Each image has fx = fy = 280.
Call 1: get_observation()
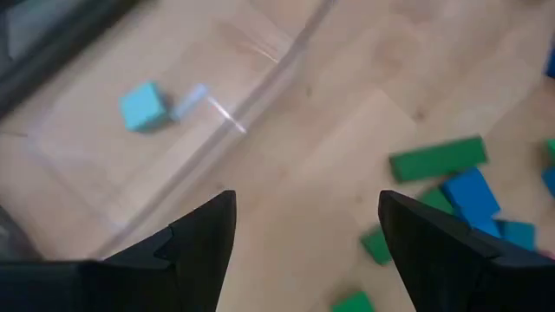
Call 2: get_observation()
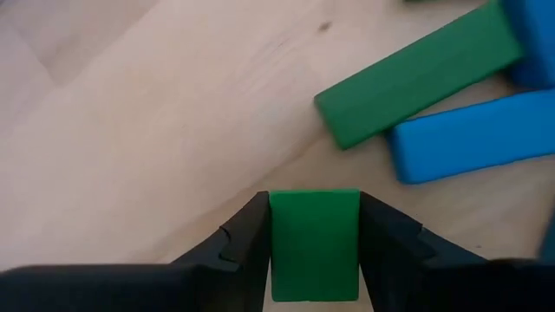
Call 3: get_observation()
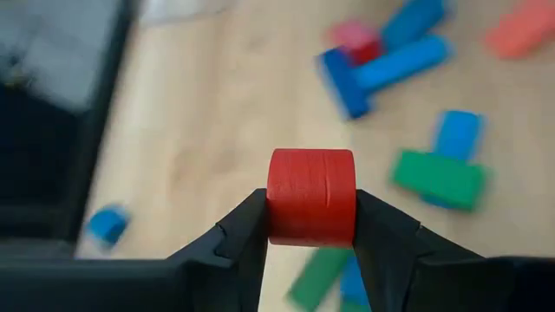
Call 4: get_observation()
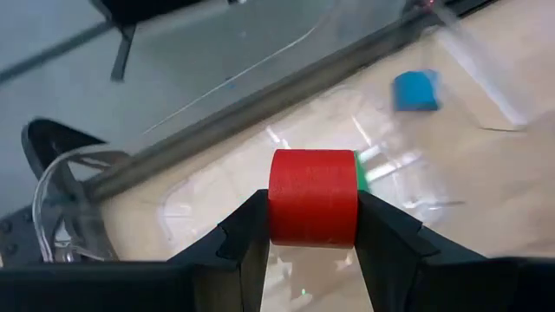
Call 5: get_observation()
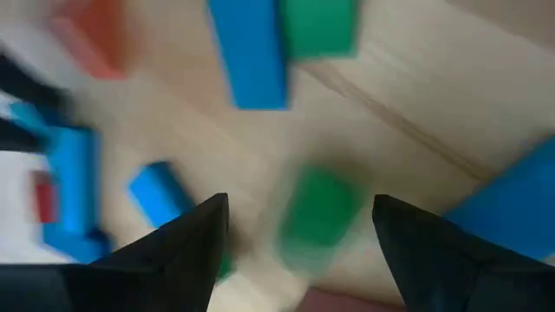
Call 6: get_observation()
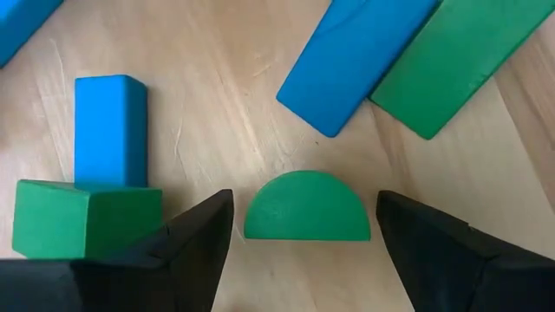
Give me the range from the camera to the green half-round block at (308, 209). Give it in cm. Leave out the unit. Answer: 8.9
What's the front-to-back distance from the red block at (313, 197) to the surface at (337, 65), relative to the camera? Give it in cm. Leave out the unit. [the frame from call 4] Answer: 15.9
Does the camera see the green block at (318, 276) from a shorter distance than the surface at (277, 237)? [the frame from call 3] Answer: no
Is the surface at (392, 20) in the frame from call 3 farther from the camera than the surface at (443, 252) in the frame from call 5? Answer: yes
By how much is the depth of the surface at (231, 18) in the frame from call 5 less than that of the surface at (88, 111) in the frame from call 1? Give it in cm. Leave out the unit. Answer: 12.9
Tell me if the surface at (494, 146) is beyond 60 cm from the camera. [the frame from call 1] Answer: no
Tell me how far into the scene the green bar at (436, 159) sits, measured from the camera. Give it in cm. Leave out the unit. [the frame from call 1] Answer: 22.8
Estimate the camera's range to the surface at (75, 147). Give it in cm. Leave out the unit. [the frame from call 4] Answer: 27.5
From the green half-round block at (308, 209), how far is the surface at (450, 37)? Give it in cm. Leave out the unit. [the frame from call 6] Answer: 7.6
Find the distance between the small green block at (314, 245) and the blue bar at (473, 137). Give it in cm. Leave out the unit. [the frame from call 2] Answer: 7.3
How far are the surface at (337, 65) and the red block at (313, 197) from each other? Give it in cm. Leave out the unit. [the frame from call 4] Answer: 19.0
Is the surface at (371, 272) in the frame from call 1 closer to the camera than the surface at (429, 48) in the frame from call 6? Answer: no
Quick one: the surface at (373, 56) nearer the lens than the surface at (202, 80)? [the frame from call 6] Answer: yes
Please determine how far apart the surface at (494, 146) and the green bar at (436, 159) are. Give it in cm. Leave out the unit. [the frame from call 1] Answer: 6.2
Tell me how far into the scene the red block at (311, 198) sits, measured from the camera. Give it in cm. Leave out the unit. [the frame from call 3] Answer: 9.4
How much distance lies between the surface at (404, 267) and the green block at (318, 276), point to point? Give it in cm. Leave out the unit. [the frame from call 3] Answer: 16.9
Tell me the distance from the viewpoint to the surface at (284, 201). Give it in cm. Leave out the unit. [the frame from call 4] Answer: 9.4
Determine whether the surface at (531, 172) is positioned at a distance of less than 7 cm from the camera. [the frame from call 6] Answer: no
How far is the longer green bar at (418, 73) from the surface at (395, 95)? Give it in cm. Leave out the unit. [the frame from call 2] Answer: 1.1
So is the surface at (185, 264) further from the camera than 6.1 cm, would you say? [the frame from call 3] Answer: no
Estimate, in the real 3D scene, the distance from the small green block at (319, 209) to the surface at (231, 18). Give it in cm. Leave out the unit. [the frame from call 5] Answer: 8.7
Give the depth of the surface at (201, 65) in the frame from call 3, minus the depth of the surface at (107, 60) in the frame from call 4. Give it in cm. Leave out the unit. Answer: -98.2
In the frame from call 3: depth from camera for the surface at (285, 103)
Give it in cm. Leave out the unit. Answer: 28.6
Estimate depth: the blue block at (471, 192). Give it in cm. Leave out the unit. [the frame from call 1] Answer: 21.9
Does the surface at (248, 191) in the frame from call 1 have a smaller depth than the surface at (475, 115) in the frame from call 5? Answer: no
